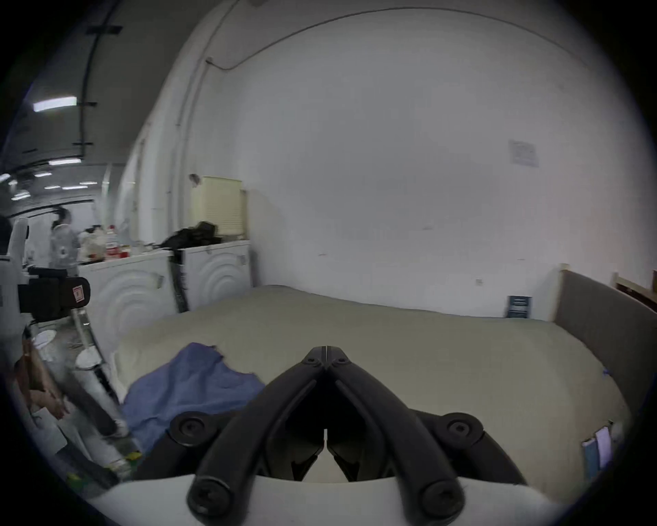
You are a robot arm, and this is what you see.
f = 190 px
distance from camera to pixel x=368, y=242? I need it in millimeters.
Maybe 1166 millimeters.
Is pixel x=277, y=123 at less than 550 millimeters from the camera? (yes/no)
No.
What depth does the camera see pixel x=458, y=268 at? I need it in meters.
Close to 0.928 meters.
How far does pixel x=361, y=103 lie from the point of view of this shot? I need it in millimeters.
The depth is 1005 millimeters.
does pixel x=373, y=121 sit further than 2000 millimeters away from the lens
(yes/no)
No.
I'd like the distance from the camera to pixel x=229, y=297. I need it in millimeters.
1183 millimeters or so.
